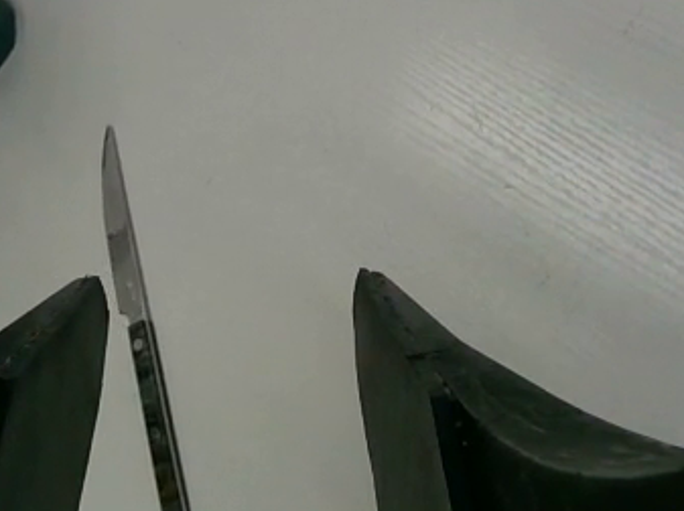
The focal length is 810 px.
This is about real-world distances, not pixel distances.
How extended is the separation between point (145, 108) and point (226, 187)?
8.0 cm

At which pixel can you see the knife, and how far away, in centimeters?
[141,361], 40.5 centimeters

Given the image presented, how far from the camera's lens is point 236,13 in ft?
1.350

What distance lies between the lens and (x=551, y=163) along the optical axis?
0.319 metres

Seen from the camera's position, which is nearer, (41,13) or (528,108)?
(528,108)

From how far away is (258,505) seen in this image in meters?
0.364

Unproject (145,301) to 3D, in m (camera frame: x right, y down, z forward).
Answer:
(-0.103, 0.024, 0.414)

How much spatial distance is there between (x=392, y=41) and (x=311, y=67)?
0.145ft

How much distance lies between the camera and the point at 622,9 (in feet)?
1.021

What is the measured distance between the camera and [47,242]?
0.460m

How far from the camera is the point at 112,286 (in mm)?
429

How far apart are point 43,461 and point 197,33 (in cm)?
35.9

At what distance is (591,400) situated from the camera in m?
0.301

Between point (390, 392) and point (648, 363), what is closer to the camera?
point (390, 392)

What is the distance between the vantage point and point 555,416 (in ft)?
0.282

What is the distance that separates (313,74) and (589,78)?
0.423ft

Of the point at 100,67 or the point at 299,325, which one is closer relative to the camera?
the point at 299,325

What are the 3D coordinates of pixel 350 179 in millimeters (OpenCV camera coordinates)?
(3, -35, 363)
